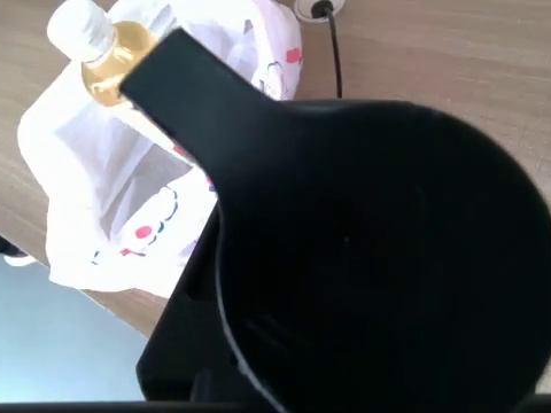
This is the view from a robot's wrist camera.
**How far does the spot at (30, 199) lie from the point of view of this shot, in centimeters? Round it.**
Approximately 45 cm.

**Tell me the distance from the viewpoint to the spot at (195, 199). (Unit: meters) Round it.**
Approximately 0.30 m.

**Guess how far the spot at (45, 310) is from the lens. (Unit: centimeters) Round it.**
Approximately 132 cm.

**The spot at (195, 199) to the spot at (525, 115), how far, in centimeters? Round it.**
Approximately 28 cm.

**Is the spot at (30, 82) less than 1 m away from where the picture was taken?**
Yes.

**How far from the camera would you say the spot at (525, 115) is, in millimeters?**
Approximately 312 mm.

